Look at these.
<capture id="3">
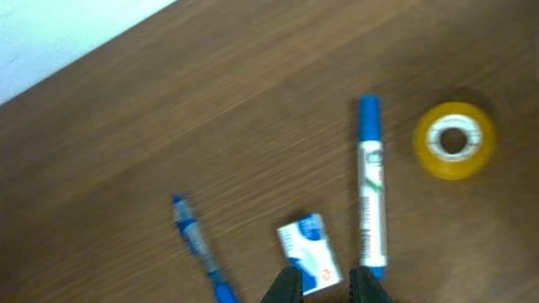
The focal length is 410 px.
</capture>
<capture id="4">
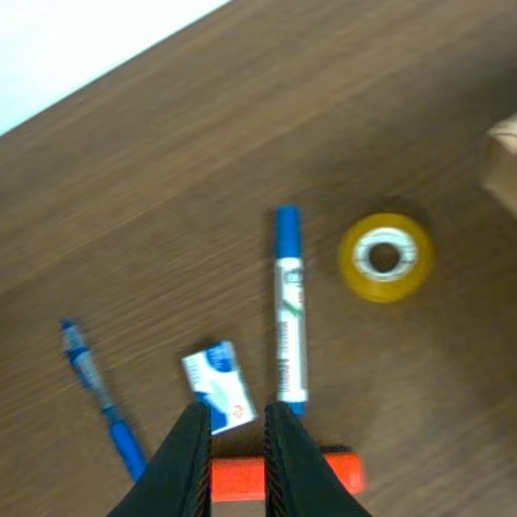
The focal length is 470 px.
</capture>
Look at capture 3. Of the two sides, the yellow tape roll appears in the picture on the right.
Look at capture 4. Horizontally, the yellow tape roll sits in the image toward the right.
